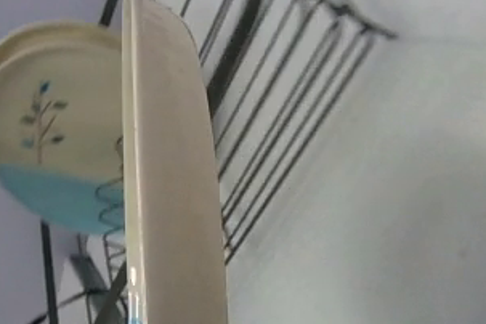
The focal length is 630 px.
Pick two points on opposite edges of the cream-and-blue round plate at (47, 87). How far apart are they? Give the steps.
Actual span ~ 19.3 cm
Edge pixels: (47, 23), (47, 220)
Span in the image = 220 - 23 = 197 px
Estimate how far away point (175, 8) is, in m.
0.71
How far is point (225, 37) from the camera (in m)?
0.58
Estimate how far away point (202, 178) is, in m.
0.12
